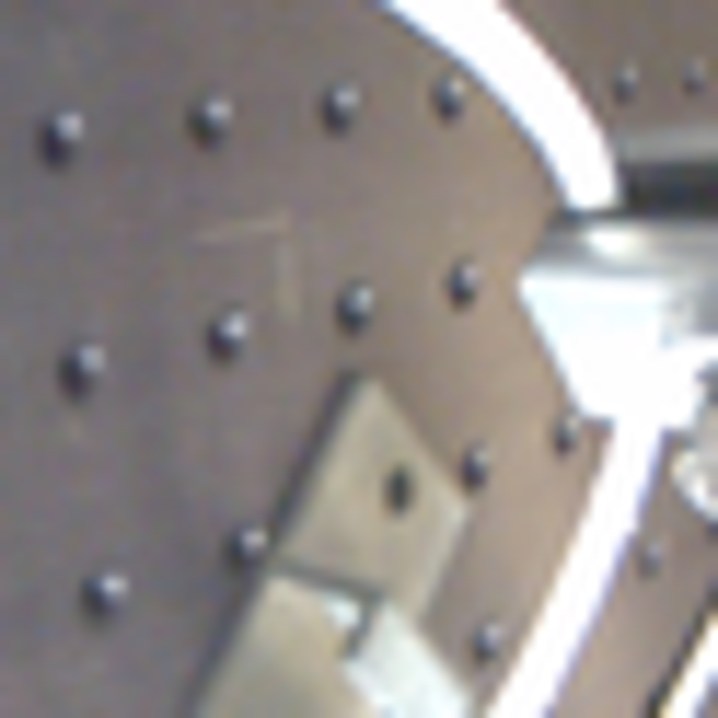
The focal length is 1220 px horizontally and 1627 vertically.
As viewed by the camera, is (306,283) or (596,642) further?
(596,642)

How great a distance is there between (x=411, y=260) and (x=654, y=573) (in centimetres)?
8.6

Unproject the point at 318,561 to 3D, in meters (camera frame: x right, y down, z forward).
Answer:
(-0.006, 0.024, 0.193)

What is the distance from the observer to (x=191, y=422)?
182 mm

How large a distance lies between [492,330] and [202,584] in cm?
6.8

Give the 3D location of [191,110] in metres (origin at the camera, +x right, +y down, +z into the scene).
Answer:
(-0.025, -0.028, 0.180)

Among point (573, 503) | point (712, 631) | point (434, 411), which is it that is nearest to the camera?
point (434, 411)

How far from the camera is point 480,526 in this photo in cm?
22.1

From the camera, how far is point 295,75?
0.192 m

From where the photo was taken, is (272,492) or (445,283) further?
(445,283)

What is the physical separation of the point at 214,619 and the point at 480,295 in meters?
0.068

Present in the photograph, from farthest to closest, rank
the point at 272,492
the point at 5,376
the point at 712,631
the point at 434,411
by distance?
the point at 712,631
the point at 434,411
the point at 272,492
the point at 5,376

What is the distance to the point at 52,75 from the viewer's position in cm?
16.5

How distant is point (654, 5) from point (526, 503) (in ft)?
0.282

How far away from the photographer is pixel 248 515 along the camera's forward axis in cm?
18.9

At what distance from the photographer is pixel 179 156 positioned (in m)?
0.179

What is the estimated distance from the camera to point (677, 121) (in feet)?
0.839

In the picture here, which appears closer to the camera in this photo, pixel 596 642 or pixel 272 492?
pixel 272 492

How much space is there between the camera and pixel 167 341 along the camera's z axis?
0.586 feet

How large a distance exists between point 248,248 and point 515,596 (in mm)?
77

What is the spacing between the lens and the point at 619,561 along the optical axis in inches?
9.72

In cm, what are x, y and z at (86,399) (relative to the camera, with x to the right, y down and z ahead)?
(-3.9, 0.4, 17.1)
